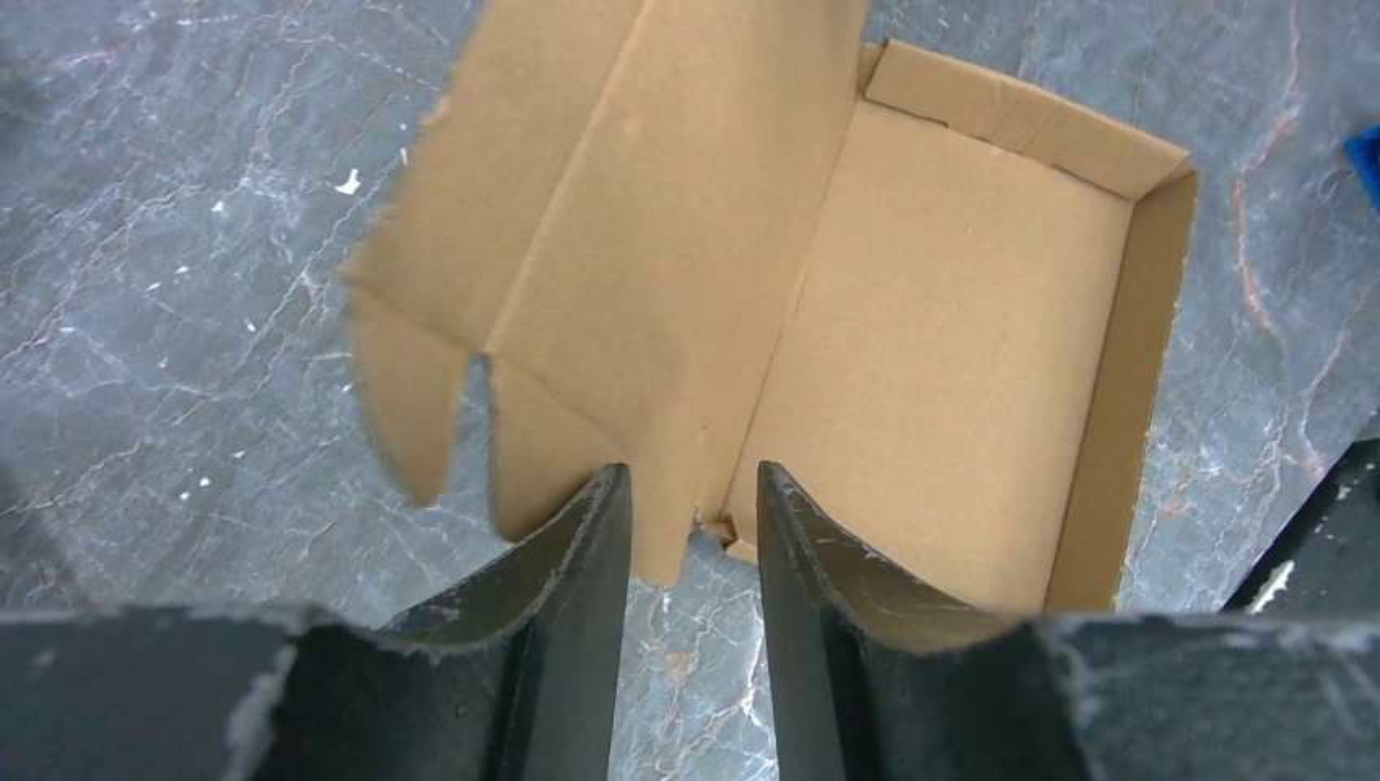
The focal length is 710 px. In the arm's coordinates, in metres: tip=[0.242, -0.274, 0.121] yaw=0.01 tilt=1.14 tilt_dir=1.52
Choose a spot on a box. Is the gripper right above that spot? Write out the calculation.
Box: pixel (788, 244)
Where the gripper would land: (666, 507)
Gap right in the image ~ 0.044 m
Gap up in the image ~ 0.095 m
Image right, in the arm's axes = (cos(yaw), sin(yaw)) = (cos(0.01), sin(0.01)) = (1.000, 0.010)
Image up, in the arm's axes = (-sin(yaw), cos(yaw)) = (-0.010, 1.000)
Move = gap right * image right + gap up * image up = 0.044 * (1.000, 0.010) + 0.095 * (-0.010, 1.000) = (0.043, 0.095) m
Target = tip + move = (0.242, -0.274) + (0.043, 0.095) = (0.285, -0.179) m
Length of the move = sqrt(0.043**2 + 0.095**2) = 0.104 m
Lined up (within 0.02 m)? 0.104 >= 0.02, so no
